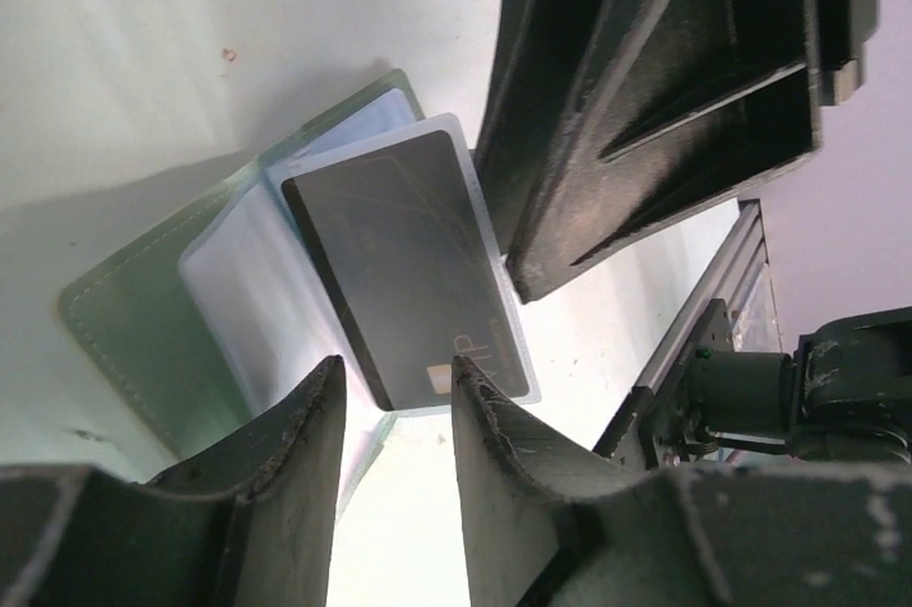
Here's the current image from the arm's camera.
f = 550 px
If the grey-green folding card holder near (128, 310) were slid straight up to the top edge of the photo, would it still be in the left half? yes
Which half of the photo would a careless crop have to discard to lose the part of the grey-green folding card holder near (128, 310), left or right? left
